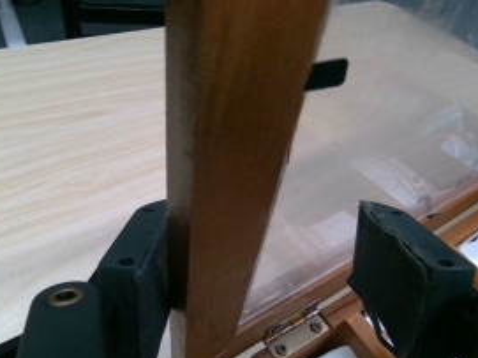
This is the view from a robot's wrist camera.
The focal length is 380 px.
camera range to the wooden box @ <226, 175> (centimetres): 6
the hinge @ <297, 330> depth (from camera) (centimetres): 14
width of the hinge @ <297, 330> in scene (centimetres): 1
